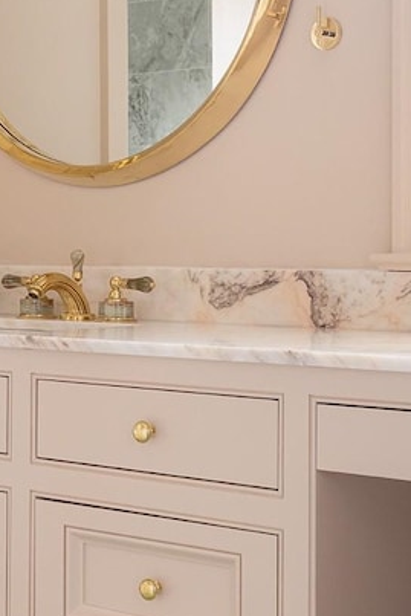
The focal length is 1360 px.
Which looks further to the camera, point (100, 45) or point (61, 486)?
point (100, 45)

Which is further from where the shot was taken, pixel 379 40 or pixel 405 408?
pixel 379 40

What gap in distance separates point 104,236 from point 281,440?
3.19 ft

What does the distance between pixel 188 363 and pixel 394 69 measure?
69 cm

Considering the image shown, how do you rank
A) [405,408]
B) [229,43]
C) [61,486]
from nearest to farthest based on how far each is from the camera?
[405,408] → [61,486] → [229,43]

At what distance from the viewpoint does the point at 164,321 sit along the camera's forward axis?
2525 millimetres

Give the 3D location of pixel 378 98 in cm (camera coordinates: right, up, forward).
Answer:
(29, 35, 228)

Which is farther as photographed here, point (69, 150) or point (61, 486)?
point (69, 150)

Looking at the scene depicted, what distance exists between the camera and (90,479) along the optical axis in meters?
1.97

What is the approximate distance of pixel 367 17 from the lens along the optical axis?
2291 mm

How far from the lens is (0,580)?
2.07m

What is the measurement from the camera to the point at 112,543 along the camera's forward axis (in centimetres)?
195

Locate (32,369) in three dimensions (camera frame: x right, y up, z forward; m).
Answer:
(-0.26, -0.09, 2.03)

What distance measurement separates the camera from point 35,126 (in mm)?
2725

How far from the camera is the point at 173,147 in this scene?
251cm

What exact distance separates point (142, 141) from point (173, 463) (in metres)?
0.86

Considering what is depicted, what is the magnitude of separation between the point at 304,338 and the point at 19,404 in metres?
0.44

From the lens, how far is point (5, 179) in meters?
2.81

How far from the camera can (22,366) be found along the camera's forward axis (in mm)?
2046

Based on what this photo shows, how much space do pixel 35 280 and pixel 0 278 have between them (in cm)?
35

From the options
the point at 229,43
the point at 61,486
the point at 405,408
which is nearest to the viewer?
the point at 405,408

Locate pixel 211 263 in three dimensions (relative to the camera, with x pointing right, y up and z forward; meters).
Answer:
(0.01, 0.08, 2.50)

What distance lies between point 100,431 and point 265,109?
0.74 meters
